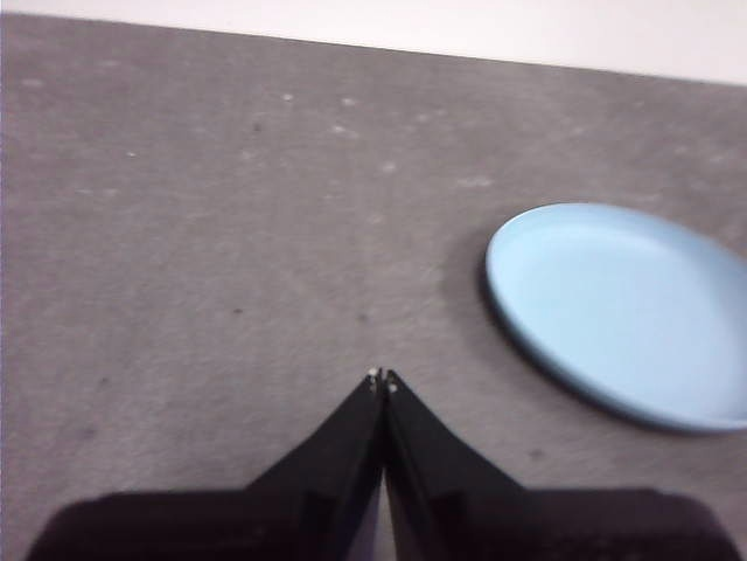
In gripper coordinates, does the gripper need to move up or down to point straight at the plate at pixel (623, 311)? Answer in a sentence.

For pointing at the plate at pixel (623, 311), the required vertical shift in the gripper's own frame is down.

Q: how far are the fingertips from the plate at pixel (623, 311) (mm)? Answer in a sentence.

The plate at pixel (623, 311) is located 285 mm from the end effector's fingertips.

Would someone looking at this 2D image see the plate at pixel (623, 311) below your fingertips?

No.

